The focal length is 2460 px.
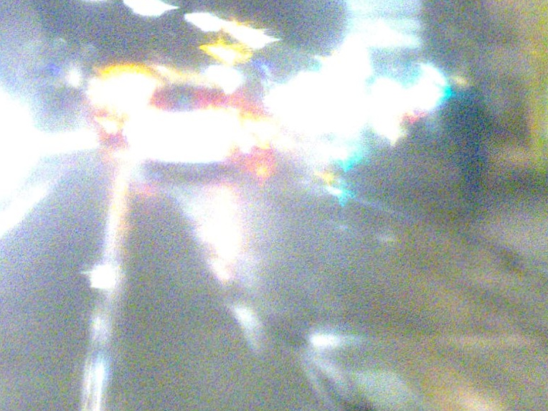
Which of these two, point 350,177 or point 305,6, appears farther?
point 350,177

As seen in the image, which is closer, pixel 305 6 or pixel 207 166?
pixel 207 166

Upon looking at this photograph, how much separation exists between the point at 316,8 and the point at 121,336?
5448cm

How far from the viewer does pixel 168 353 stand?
15.3m

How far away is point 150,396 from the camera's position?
13045 mm

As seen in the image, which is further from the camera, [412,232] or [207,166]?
[412,232]

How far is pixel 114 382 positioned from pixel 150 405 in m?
0.84

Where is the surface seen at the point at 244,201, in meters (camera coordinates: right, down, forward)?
(-0.60, -0.08, 49.89)

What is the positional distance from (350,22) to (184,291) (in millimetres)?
41436

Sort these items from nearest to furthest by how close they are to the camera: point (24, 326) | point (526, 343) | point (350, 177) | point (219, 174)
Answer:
point (526, 343) → point (24, 326) → point (219, 174) → point (350, 177)

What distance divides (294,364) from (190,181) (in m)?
35.5

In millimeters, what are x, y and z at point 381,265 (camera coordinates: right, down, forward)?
(2660, 1465, 61478)

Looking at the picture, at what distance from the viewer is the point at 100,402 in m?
13.0

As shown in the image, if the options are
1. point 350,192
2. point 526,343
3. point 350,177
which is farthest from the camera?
point 350,177

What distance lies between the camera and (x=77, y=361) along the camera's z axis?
14.7 m

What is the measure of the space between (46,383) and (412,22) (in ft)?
157

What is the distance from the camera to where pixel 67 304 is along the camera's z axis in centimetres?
1935

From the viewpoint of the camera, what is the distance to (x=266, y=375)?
46.5 feet

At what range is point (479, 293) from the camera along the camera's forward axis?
65.6ft

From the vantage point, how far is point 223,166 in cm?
4998

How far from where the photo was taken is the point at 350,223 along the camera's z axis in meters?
61.4

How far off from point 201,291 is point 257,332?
338 cm

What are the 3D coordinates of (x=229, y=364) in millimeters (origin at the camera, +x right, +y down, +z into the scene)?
(-272, 949, 14874)
